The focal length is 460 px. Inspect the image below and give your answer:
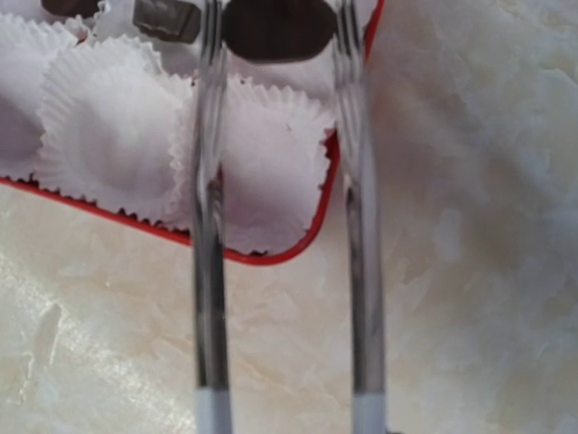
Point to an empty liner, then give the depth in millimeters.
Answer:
[271, 155], 201 millimeters

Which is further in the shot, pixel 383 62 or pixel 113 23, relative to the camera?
pixel 383 62

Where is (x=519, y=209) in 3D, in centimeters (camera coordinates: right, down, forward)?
(11.4, -0.4, 21.0)

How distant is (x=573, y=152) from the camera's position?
0.690 feet

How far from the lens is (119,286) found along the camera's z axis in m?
0.206

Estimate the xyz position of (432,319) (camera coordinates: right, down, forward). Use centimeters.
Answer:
(7.0, 4.8, 20.9)

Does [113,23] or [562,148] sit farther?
[562,148]

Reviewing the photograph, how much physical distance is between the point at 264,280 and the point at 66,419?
0.122m

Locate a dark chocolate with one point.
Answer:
(275,27)

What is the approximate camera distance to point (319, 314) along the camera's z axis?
208 millimetres

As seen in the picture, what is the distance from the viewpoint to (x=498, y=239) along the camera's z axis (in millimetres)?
210

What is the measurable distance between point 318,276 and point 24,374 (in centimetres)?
15.4

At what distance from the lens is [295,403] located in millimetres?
208

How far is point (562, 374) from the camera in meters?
0.211

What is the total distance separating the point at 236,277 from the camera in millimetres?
207

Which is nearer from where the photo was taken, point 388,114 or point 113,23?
point 113,23

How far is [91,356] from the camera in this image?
0.205 meters

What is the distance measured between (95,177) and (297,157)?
9.1 cm
